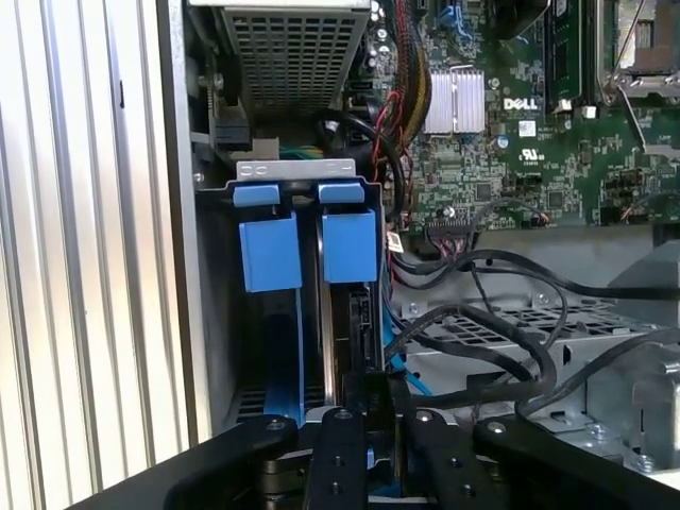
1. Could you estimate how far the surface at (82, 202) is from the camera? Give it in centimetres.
Approximately 29 centimetres.
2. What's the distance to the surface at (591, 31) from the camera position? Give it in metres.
I'd estimate 0.31 metres.
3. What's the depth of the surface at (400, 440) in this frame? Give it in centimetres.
That's 11 centimetres.
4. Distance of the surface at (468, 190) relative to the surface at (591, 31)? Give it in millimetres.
Estimated: 149 millimetres.
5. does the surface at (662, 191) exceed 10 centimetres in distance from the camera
yep
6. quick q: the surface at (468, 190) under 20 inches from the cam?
yep
